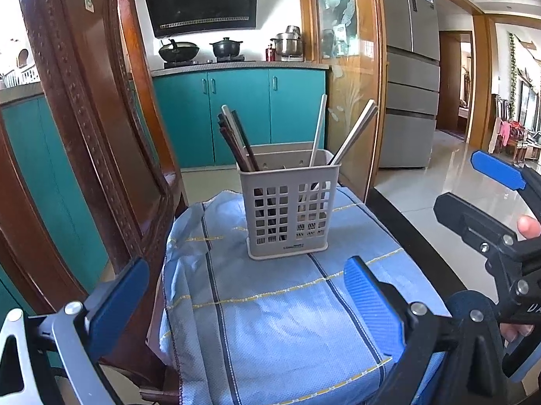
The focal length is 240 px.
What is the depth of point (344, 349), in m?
0.215
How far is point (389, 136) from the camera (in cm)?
156.0
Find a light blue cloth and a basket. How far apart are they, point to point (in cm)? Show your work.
Light blue cloth: pixel (269, 346), depth ≈ 23.1 cm
Basket: pixel (289, 198), depth ≈ 32.3 cm
Gap across the image ≈ 17.0 cm
Depth gap = 32.3 - 23.1 = 9.2 cm
Straight-line distance = √(gap across the image² + depth gap²) = √(17.0² + 9.2²) = 19.3 cm
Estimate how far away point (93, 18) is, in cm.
19.2
